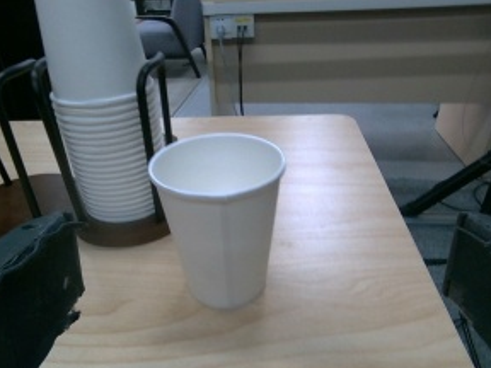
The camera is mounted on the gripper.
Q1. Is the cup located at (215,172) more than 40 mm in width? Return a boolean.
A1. true

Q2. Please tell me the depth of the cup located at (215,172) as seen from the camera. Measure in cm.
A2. approximately 24.5 cm

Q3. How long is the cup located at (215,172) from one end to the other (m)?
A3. approximately 0.107 m

